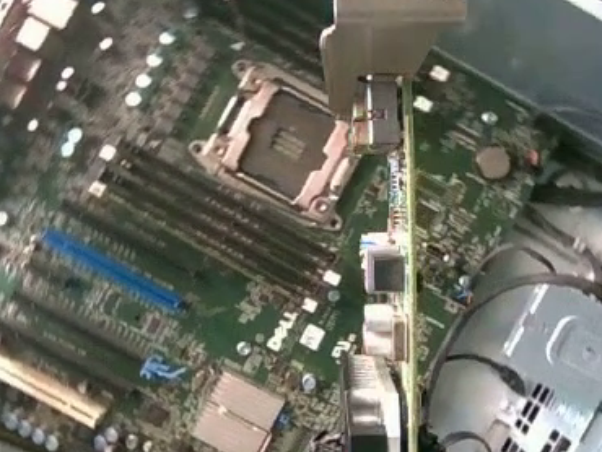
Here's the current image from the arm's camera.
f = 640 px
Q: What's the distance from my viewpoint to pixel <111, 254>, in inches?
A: 15.5 inches
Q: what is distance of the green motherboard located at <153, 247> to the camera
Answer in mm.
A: 391 millimetres
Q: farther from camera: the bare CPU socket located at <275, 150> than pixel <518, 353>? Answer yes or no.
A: yes
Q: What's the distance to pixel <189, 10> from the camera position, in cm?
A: 39.6 centimetres
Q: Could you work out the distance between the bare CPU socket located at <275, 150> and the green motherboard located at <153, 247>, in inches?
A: 3.7 inches
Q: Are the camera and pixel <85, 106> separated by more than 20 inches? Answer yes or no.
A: no
